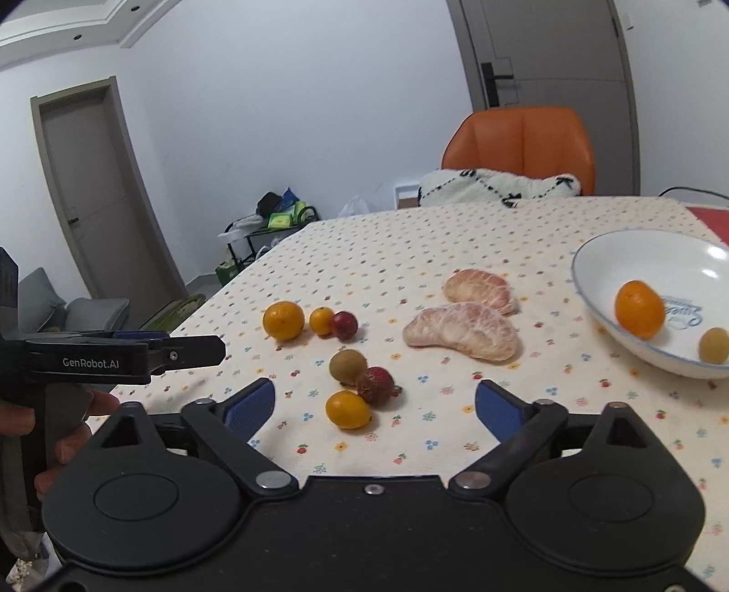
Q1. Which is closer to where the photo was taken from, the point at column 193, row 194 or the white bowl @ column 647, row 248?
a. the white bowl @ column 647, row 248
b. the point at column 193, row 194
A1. a. the white bowl @ column 647, row 248

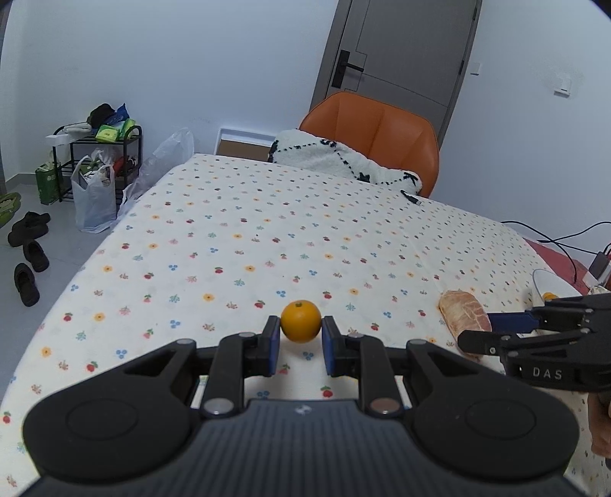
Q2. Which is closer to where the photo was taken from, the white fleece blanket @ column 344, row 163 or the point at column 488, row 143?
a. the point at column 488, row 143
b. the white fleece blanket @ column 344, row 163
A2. b. the white fleece blanket @ column 344, row 163

